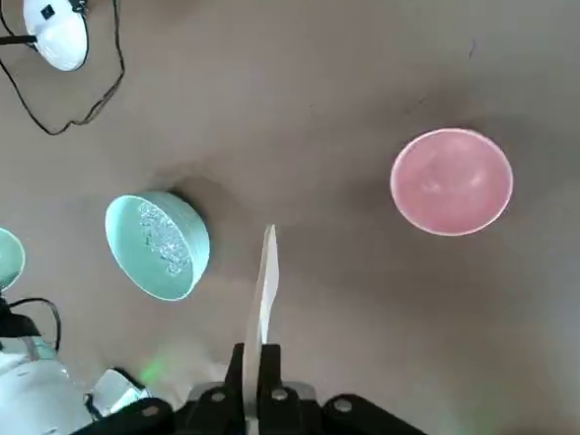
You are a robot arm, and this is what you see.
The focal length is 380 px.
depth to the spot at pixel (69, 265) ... 38 in
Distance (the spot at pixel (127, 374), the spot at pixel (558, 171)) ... 45 in
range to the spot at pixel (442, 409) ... 24 in
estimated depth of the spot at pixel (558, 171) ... 16 in
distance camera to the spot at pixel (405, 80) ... 17 in
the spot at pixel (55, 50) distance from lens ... 25 in
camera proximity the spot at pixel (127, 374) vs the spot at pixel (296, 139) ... the spot at pixel (296, 139)
